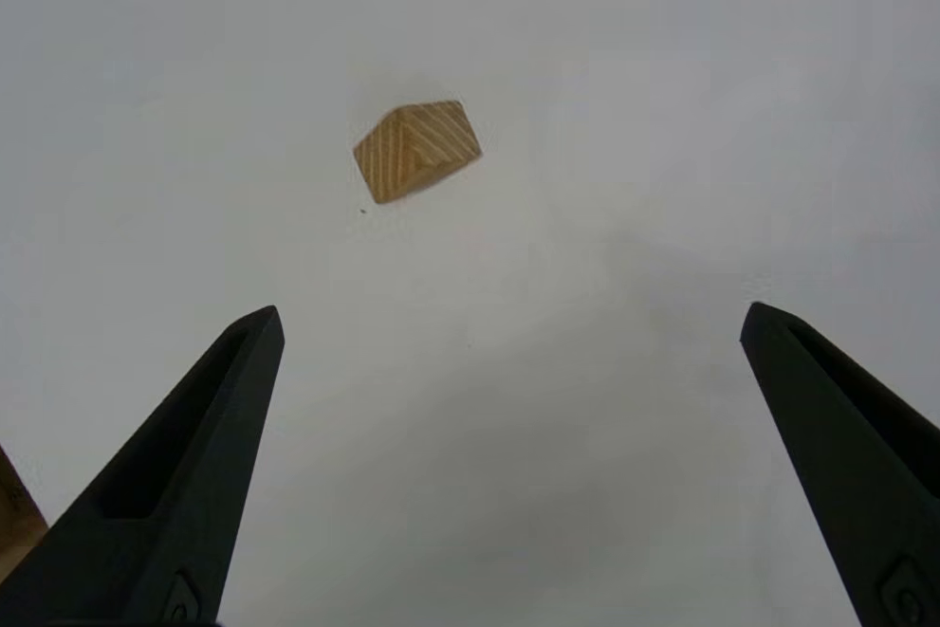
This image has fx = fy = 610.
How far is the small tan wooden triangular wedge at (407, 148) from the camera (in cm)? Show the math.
Real span ~ 4.7 cm
Edge pixels: (361, 169), (467, 122)
Span in the image = sqrt((467 - 361)**2 + (169 - 122)**2) = 116 px
Distance from the camera = focal length * real span / span in the image = 610 * 4.7 / 116 = 24.7 cm
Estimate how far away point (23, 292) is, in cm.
26.0
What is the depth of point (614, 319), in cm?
25.0
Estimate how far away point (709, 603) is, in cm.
25.7
